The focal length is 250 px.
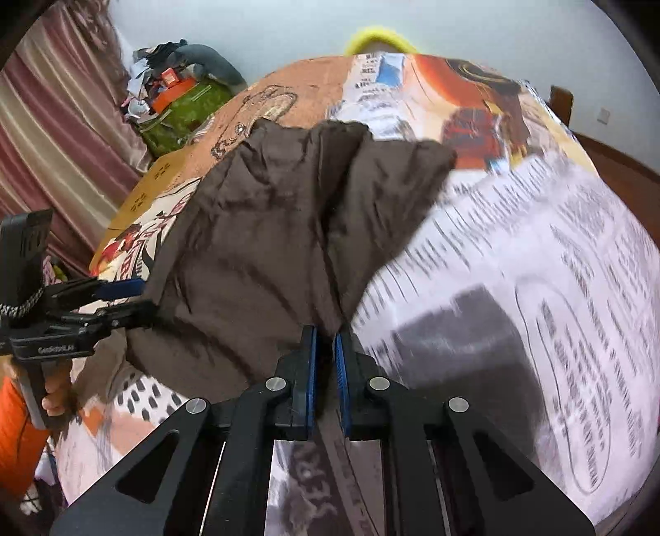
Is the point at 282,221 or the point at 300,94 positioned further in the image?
the point at 300,94

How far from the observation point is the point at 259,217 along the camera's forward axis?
17.3 centimetres

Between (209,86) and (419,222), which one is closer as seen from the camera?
(419,222)

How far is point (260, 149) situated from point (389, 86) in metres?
0.276

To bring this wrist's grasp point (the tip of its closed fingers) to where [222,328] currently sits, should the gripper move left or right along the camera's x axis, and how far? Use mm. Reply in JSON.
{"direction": "left", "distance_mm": 62}

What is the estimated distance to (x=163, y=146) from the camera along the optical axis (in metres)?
1.326

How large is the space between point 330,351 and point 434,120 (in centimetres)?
21.3

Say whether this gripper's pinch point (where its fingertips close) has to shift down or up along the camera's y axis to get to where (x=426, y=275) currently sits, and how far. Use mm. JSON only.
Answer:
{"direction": "up", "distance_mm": 36}

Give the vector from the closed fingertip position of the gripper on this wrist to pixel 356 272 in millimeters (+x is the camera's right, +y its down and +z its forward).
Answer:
(17, -38, 4)

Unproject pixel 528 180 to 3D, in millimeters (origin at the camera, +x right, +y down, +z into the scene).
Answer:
(143, -65, 124)

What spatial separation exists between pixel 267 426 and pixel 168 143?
6.027 ft

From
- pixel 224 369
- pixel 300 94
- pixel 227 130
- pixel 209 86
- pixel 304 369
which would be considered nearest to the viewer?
pixel 304 369

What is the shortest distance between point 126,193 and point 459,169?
1.846m

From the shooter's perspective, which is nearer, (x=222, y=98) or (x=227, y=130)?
(x=227, y=130)

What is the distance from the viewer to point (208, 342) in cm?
14.5

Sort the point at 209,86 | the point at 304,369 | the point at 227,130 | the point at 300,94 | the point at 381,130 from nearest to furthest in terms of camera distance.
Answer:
the point at 304,369 < the point at 381,130 < the point at 300,94 < the point at 227,130 < the point at 209,86

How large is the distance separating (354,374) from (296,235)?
0.306 ft

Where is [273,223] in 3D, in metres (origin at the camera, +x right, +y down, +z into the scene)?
(-0.032, -0.034, 0.164)

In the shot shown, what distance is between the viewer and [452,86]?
30.8 cm

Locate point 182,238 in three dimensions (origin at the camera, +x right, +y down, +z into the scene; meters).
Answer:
(-0.125, -0.032, 0.201)

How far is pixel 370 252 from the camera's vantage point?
13.5cm

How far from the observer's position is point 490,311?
97 millimetres

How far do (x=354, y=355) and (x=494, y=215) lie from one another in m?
0.118

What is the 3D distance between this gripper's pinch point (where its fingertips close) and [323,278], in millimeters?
35

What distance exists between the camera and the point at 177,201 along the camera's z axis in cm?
42.2

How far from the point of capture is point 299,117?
0.379 metres

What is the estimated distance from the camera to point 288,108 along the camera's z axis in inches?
15.90
